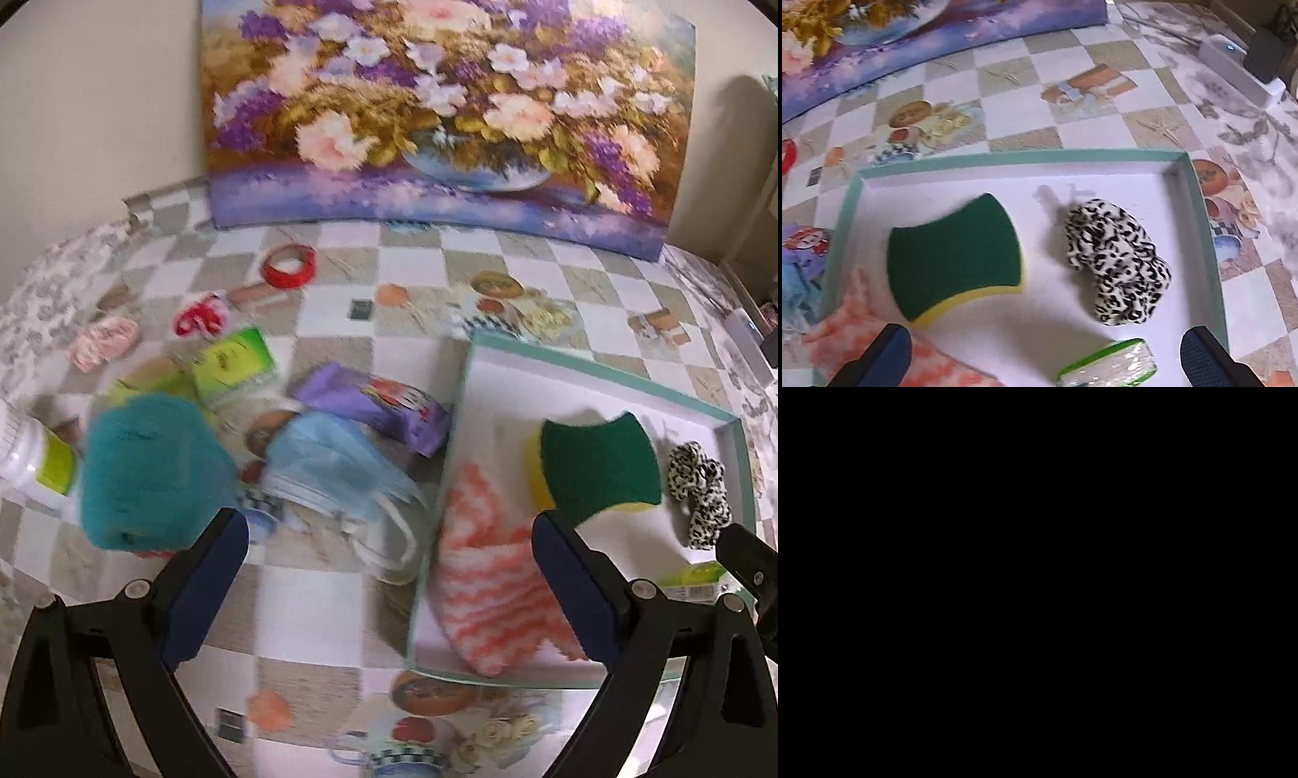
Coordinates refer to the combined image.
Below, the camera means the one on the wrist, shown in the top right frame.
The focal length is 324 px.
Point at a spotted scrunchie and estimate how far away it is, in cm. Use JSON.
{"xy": [1117, 264], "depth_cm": 19.9}
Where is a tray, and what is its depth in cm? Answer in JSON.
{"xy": [1202, 231], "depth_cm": 21.8}
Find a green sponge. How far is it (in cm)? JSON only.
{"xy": [956, 256], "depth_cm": 21.4}
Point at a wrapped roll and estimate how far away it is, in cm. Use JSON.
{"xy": [1109, 374], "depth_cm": 14.3}
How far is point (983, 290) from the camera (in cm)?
20.7
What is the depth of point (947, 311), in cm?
22.6
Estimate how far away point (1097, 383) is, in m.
0.14
